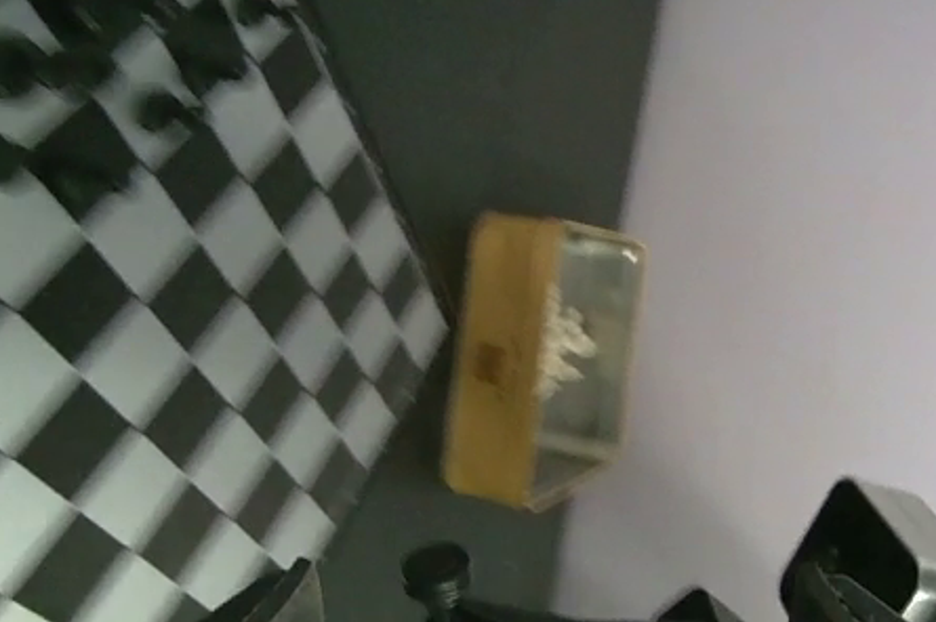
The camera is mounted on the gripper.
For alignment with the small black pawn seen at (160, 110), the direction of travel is left.
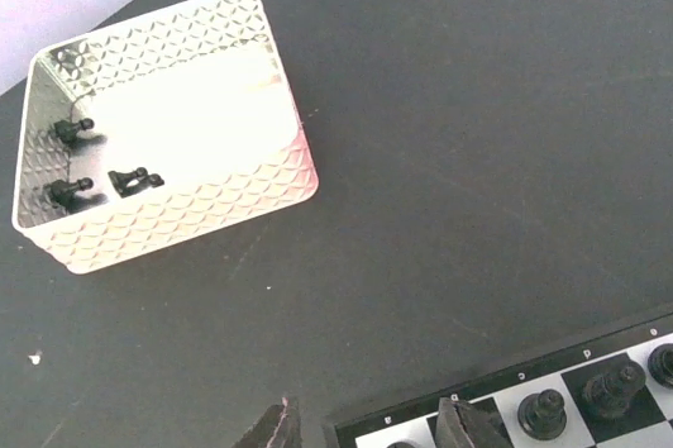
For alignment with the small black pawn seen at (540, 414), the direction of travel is right.
